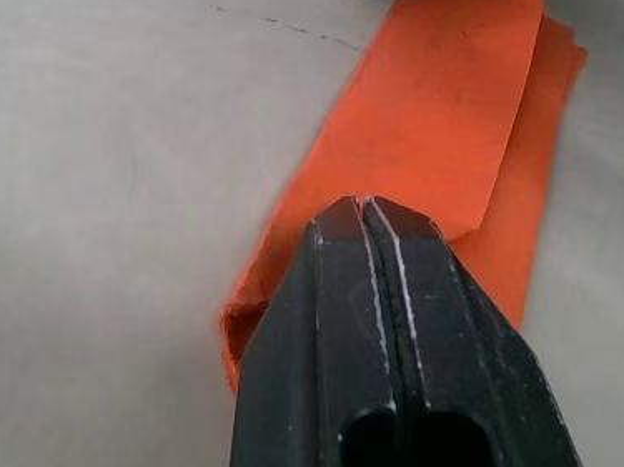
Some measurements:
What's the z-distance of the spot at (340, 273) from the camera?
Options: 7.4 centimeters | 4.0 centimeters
7.4 centimeters
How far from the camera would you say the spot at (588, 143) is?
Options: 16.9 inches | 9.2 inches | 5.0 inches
5.0 inches
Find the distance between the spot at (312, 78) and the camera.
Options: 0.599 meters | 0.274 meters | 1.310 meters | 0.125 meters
0.125 meters
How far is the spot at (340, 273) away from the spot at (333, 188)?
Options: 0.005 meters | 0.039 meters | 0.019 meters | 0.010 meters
0.039 meters
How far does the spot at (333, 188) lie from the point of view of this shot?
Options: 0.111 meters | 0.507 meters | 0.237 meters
0.111 meters
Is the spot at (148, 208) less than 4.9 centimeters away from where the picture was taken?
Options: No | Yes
No
